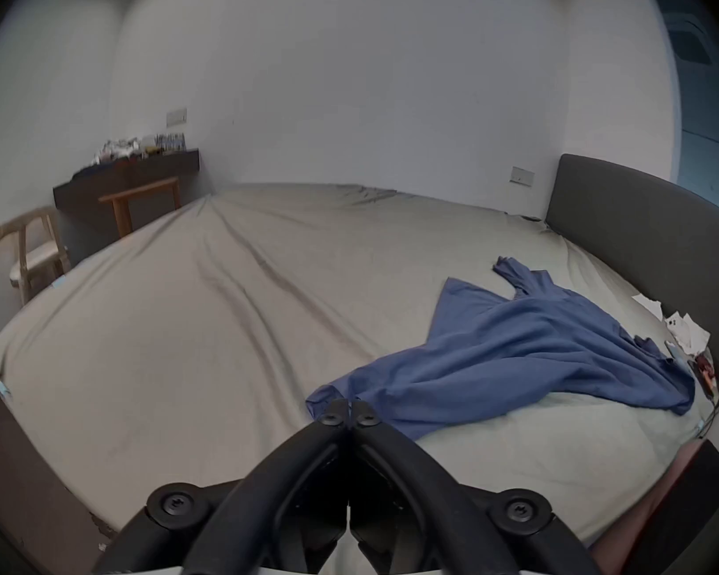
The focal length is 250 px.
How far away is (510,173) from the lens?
1.264 metres

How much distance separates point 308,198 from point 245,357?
31.40 inches

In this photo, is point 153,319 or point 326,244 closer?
point 153,319

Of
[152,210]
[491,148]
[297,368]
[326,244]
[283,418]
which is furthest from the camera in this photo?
[491,148]

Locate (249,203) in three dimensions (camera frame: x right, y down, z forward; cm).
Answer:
(-39.5, -30.3, 81.7)

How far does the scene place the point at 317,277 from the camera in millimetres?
424

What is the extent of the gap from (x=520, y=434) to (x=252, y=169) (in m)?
1.598

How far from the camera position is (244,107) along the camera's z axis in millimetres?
1088

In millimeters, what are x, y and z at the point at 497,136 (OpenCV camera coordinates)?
(809, -878, 1156)

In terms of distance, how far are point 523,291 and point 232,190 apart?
1.204 metres

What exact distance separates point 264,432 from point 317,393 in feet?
0.209

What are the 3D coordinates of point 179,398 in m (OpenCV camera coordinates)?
(-0.182, 0.112, 0.195)

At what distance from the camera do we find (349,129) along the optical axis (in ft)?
3.892

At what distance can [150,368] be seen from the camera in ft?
0.703

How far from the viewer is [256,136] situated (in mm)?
1191

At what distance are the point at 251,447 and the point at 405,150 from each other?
1433 millimetres

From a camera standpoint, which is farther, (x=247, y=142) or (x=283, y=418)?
(x=247, y=142)

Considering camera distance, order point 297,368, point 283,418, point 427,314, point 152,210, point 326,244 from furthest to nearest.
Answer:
point 152,210
point 326,244
point 427,314
point 297,368
point 283,418

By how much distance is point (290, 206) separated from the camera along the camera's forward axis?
82.5 centimetres

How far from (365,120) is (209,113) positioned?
929mm

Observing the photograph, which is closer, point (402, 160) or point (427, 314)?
point (427, 314)

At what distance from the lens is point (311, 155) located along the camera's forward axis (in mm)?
1264

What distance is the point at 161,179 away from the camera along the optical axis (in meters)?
0.965
